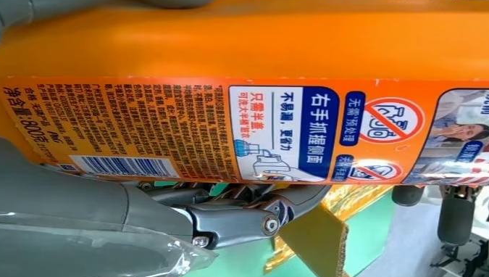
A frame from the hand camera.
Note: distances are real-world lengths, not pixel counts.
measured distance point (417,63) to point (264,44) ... 1.5 in
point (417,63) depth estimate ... 3.2 in
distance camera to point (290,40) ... 3.3 in
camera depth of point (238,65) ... 3.4 in
